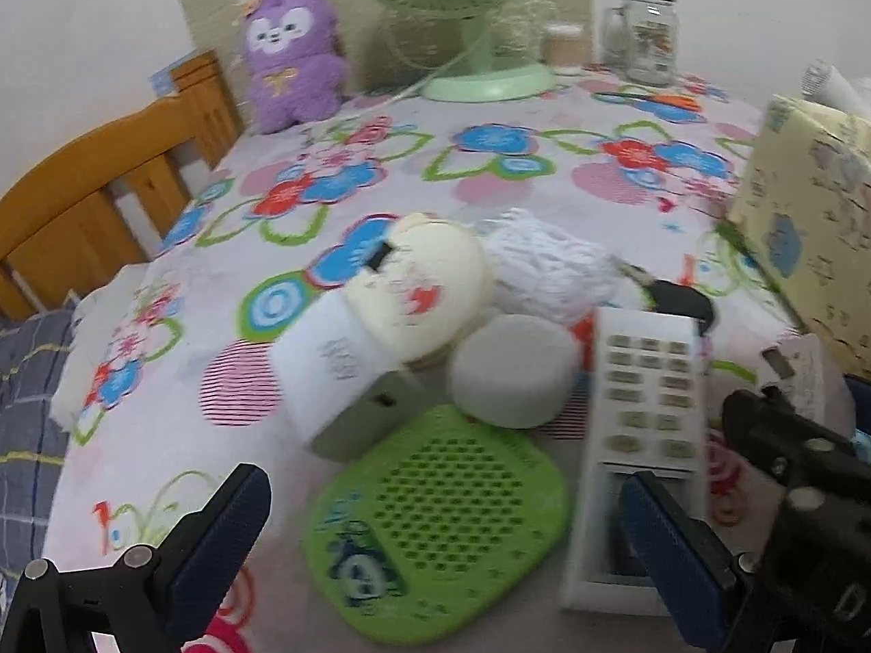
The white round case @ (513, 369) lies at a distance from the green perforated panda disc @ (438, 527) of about 64 mm.
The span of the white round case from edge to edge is 49 mm.
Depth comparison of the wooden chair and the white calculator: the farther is the wooden chair.
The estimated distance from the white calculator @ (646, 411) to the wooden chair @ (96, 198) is 859 mm.
